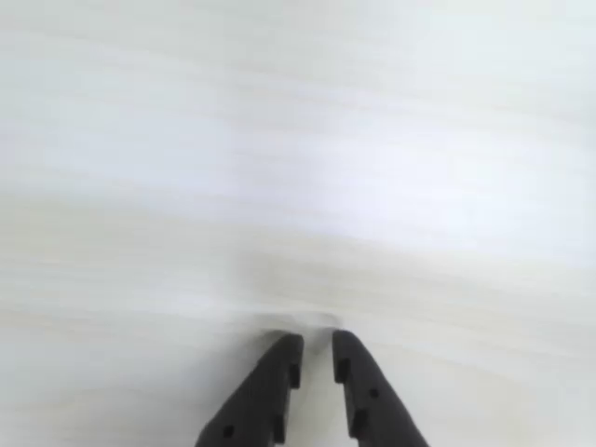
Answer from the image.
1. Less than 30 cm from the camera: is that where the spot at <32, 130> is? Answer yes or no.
Yes.
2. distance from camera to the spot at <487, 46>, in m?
0.119 m.
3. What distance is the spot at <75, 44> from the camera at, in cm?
11.5 cm.
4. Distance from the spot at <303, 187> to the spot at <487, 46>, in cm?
8.7 cm.
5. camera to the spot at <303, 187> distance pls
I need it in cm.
11.8 cm.
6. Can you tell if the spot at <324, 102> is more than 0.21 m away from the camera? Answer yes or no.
No.
